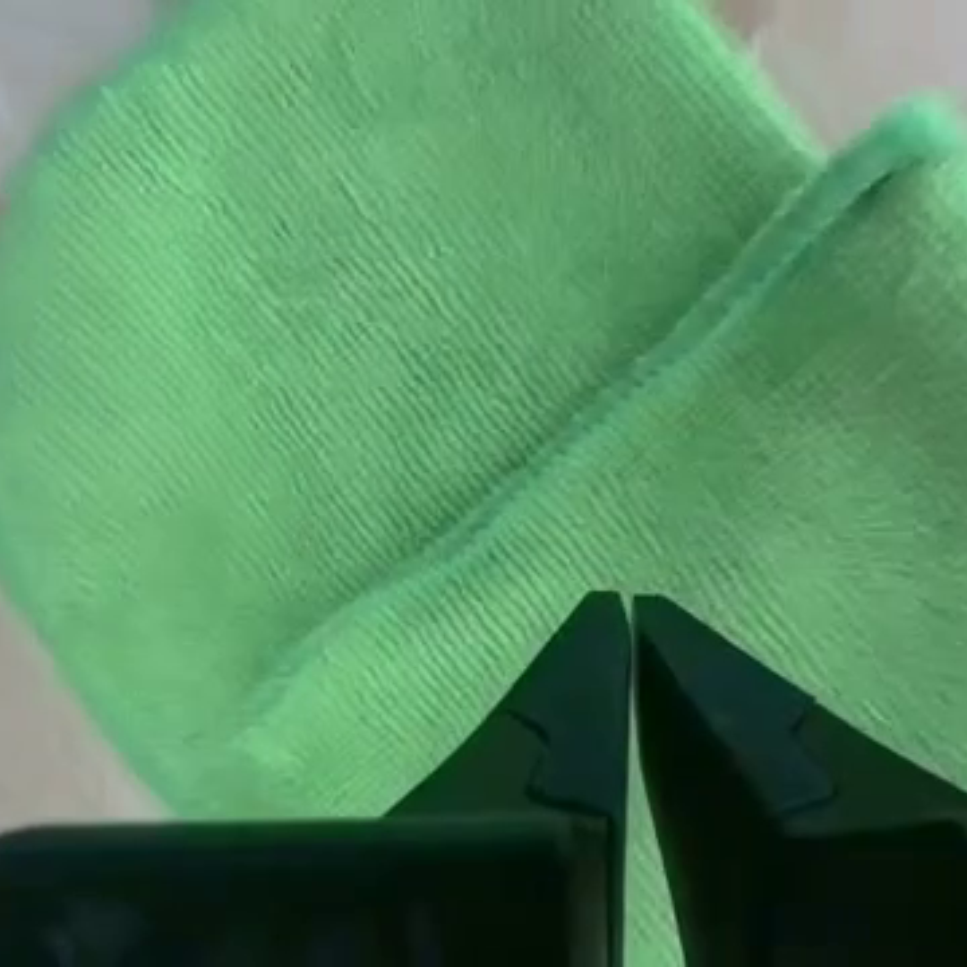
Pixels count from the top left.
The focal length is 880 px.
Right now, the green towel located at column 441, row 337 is 6 cm from the gripper tips.
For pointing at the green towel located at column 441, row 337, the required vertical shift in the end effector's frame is up.
